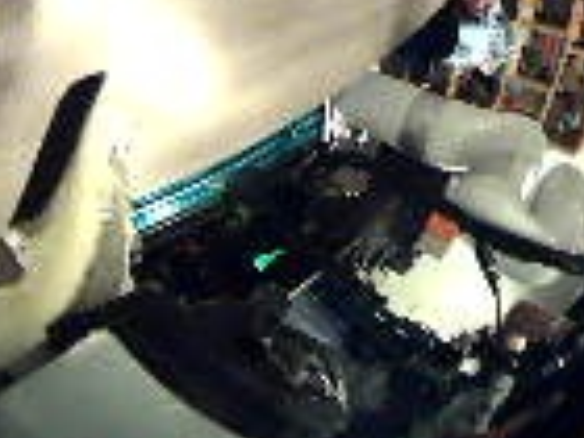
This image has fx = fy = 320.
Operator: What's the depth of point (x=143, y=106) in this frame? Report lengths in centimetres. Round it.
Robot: ~19 centimeters
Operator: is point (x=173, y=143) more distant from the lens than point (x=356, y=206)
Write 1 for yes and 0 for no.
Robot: 0
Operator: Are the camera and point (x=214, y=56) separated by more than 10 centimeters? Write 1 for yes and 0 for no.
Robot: 1
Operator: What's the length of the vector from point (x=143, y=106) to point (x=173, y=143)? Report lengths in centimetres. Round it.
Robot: ~4 centimeters
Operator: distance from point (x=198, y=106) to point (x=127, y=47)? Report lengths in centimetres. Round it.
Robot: ~8 centimeters
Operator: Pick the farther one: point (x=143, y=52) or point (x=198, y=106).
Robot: Point (x=198, y=106)
